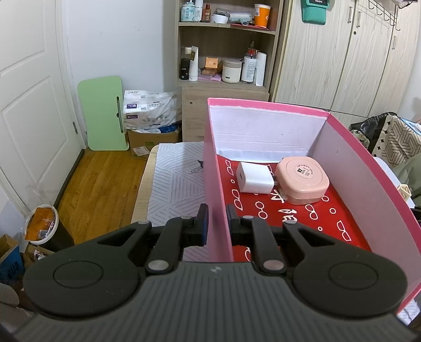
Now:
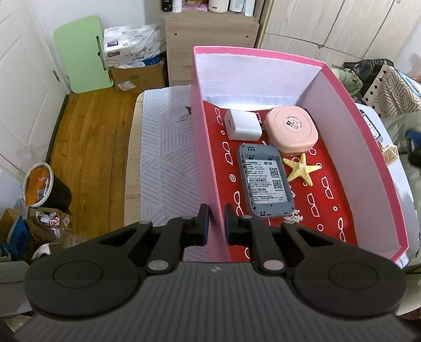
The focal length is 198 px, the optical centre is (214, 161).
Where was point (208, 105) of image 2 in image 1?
[221, 157]
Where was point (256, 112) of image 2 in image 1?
[268, 164]
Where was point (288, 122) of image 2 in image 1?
[299, 170]
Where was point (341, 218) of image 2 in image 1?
hidden
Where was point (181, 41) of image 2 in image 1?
[197, 111]
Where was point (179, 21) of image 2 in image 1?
[195, 90]
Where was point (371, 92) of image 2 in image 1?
[378, 148]
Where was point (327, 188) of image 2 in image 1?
[343, 231]
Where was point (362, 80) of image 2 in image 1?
[369, 138]
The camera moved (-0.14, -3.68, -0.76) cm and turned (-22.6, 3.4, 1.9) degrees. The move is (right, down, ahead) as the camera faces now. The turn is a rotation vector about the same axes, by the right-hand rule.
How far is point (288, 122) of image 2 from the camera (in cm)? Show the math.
In image 1: (299, 170)
Lens distortion: too large to triangulate
Estimated depth ~ 26.6 cm
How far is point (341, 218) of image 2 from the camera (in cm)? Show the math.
In image 1: hidden, so can't triangulate
Estimated depth ~ 22.3 cm
